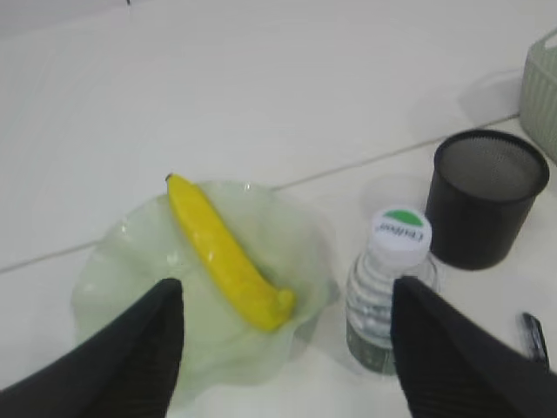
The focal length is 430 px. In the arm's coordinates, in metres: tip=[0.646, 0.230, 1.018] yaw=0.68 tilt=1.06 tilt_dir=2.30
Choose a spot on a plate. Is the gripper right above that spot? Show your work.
Plate: at (122, 279)
Spot straight below the gripper: below the image
Error right in the image ≈ -0.170 m
Error up in the image ≈ 0.138 m
Image right, in the arm's axes = (cos(yaw), sin(yaw)) = (cos(0.68), sin(0.68)) = (0.778, 0.629)
Image up, in the arm's axes = (-sin(yaw), cos(yaw)) = (-0.629, 0.778)
Move = error right × image right + error up × image up = -0.170 × (0.778, 0.629) + 0.138 × (-0.629, 0.778) = (-0.219, 0.000) m
New position = tip + move = (0.646, 0.230) + (-0.219, 0.000) = (0.427, 0.230) m
Distance to move = √((-0.219)² + 0.000²) = 0.219 m
Lined up (within 0.02 m)? 0.219 ≥ 0.02, so no
